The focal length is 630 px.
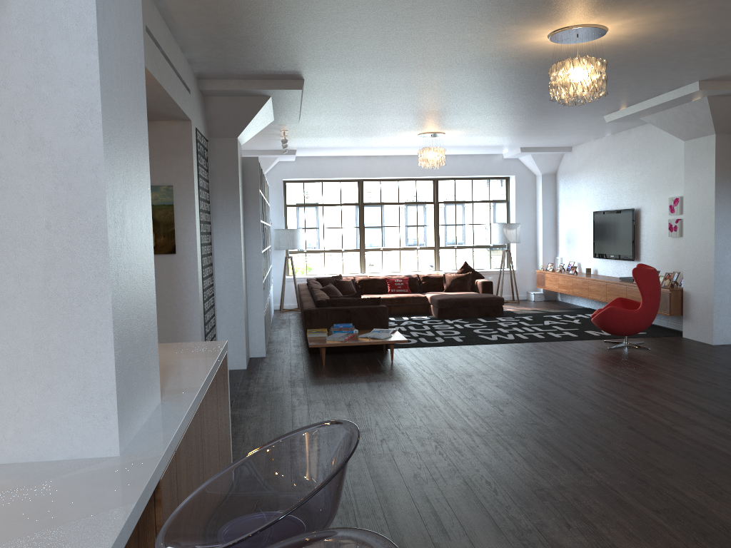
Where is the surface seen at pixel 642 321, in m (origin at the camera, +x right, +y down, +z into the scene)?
(3.27, 0.56, 7.48)

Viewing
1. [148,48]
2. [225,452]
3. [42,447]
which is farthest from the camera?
[148,48]

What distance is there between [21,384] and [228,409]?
201 cm

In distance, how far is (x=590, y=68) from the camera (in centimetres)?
483

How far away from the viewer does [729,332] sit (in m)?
7.73

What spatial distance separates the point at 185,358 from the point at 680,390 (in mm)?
4473

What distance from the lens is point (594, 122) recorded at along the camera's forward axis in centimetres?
922

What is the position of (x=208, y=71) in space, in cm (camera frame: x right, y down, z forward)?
(-144, -186, 581)

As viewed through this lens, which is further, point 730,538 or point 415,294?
point 415,294

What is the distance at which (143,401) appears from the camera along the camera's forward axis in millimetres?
2135

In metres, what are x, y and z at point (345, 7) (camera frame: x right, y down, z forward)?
(-0.14, -1.79, 4.24)

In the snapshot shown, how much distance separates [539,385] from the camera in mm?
5957

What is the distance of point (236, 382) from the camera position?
6422 mm

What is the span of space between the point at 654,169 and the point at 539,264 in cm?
394

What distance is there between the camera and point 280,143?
1057cm

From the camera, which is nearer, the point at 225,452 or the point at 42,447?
the point at 42,447

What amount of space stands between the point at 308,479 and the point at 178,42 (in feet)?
13.8

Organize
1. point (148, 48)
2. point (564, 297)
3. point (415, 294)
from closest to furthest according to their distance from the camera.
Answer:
point (148, 48)
point (415, 294)
point (564, 297)

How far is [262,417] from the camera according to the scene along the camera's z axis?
5166mm

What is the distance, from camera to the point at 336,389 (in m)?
6.00

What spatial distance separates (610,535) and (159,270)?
416 centimetres

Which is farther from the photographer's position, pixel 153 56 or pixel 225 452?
pixel 153 56

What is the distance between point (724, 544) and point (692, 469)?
0.97 metres
